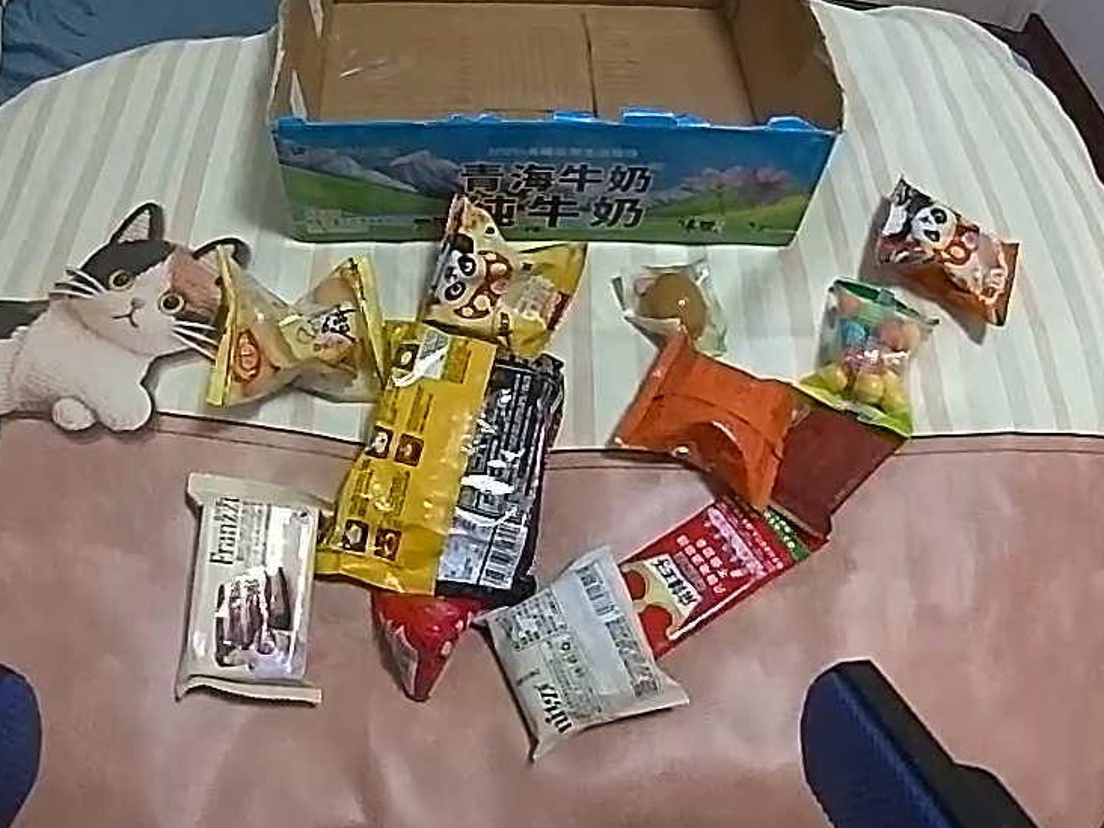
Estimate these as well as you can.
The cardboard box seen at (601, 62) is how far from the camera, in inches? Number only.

24.2

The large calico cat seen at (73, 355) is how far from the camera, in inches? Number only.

19.2

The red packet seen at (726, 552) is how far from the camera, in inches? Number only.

17.2

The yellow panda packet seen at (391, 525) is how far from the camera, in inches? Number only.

17.5

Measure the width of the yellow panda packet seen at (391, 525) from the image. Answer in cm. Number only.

5.1

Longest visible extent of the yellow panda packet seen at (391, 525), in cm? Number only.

13.7

